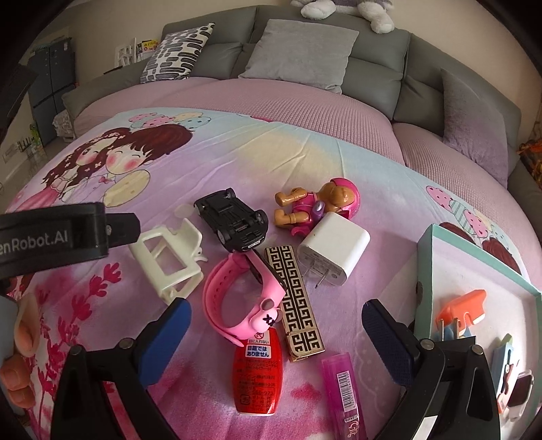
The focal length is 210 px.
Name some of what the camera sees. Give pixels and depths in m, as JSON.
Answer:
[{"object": "pink watch", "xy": [242, 298], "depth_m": 0.139}]

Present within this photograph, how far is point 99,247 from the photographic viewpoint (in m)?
0.05

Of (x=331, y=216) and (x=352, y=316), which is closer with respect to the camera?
(x=352, y=316)

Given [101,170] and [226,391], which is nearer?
[226,391]

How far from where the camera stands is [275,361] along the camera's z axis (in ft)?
0.33

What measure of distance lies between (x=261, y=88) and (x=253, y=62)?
264 millimetres

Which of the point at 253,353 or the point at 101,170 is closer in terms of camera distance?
the point at 253,353

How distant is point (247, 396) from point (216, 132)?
0.32m

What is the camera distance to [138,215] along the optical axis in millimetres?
172

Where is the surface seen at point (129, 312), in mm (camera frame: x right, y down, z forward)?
(-105, 53, 116)

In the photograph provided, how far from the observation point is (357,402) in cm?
9.0

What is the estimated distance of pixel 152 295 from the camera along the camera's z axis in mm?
128

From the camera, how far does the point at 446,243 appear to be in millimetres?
159

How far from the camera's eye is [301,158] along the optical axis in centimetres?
24.9

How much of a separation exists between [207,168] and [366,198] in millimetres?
182

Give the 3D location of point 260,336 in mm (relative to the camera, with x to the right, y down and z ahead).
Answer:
(-8, 54, 106)

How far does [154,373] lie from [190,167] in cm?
21.7

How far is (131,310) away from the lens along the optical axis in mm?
118
